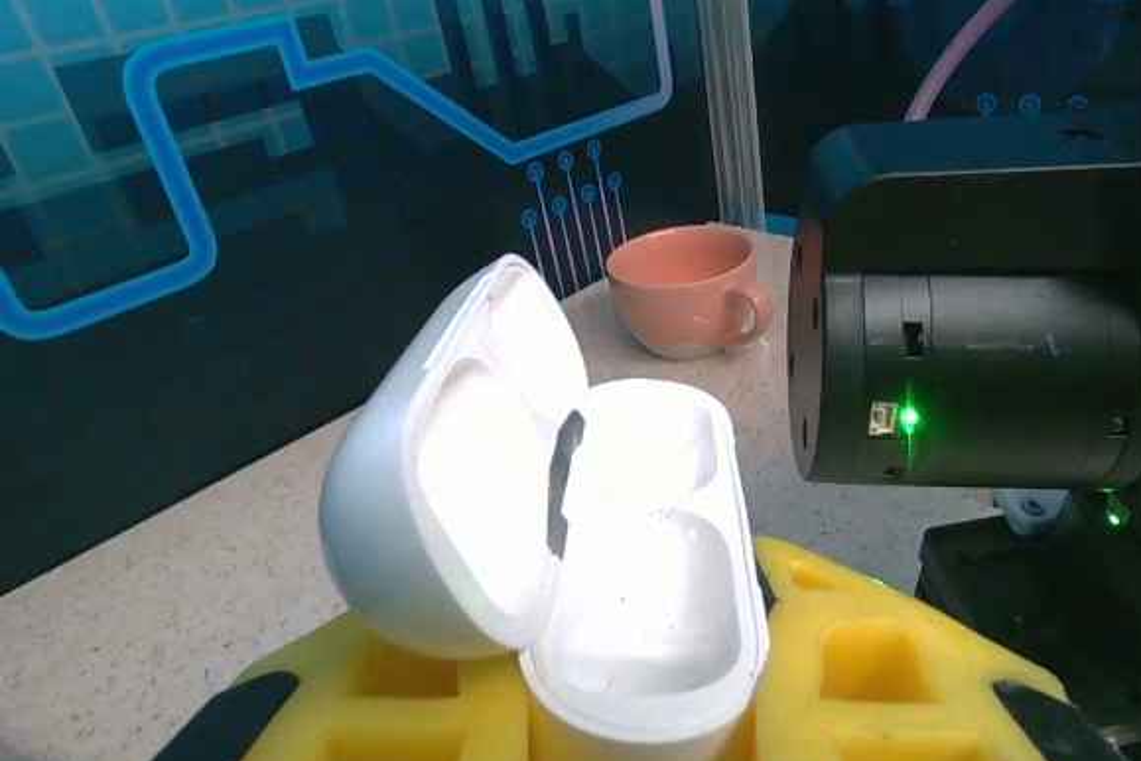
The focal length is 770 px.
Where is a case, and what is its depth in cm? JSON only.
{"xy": [509, 505], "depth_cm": 6.5}
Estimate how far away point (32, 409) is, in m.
0.472
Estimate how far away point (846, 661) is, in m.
0.068
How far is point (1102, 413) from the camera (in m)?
0.128
